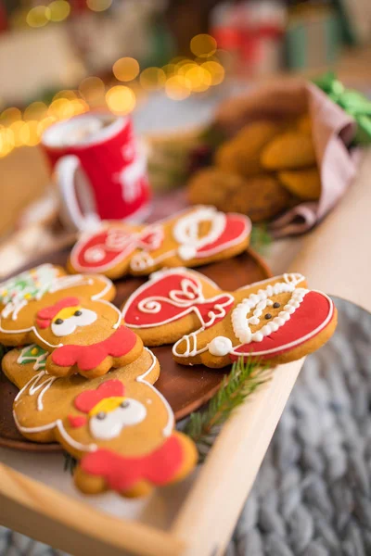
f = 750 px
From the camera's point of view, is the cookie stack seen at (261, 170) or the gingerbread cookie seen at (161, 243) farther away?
The cookie stack
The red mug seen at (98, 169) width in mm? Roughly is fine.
Roughly 76 millimeters
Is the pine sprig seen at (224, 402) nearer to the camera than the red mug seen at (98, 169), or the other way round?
The pine sprig
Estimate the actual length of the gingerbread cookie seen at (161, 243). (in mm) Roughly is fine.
Roughly 132 millimeters
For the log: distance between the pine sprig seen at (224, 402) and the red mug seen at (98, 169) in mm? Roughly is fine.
Roughly 269 millimeters
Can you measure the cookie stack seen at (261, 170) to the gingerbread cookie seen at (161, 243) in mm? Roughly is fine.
Roughly 146 millimeters
